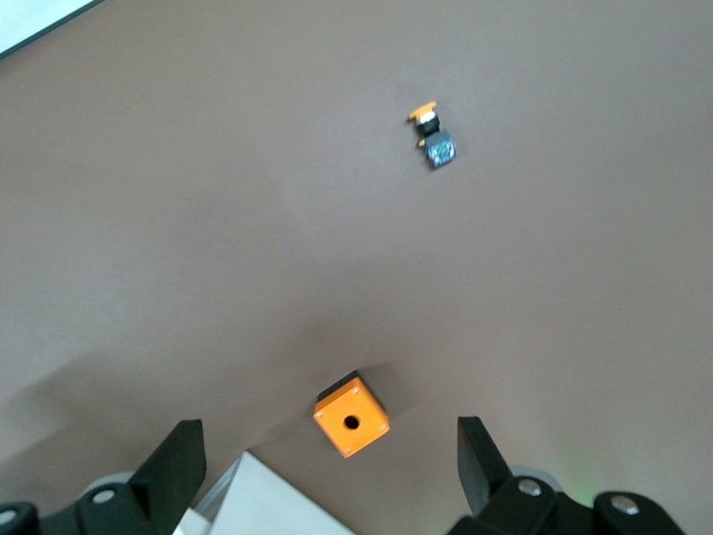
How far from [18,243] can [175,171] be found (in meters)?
0.250

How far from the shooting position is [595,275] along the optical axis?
0.614 m

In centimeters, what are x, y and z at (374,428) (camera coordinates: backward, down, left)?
(-58.1, 21.5, -2.1)

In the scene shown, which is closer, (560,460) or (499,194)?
(499,194)

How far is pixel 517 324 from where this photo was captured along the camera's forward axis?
2.050 feet

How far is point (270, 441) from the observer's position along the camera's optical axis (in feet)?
2.135

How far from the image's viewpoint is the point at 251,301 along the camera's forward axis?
24.30 inches

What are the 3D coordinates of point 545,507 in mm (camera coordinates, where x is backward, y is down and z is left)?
(-96, 54, -42)

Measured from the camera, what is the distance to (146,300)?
2.023 ft

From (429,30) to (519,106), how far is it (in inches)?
6.14

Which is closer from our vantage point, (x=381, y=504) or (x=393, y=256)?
(x=393, y=256)

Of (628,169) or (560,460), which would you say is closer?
(628,169)

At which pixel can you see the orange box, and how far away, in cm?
(350,416), 58.9 cm

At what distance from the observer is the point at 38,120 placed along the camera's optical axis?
57.7 cm

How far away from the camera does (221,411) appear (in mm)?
643

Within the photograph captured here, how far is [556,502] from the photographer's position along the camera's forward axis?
10.0 cm

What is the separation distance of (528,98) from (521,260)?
0.219m

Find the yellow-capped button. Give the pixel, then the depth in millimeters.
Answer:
(431,136), 554 millimeters

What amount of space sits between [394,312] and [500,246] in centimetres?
17.6
